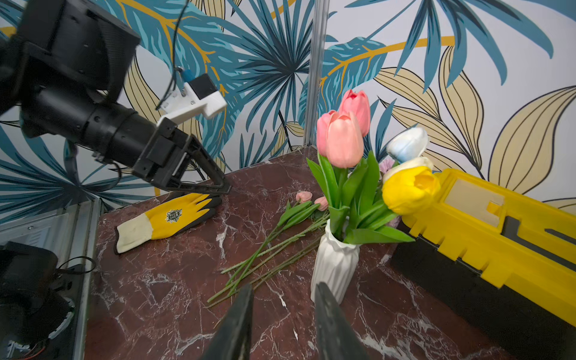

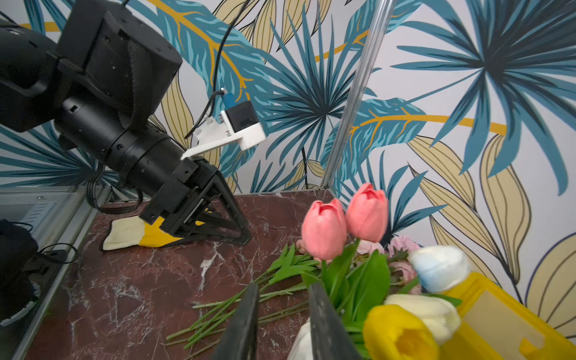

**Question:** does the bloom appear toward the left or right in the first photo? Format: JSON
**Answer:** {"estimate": "right"}

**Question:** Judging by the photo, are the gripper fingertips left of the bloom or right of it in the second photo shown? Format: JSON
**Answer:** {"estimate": "left"}

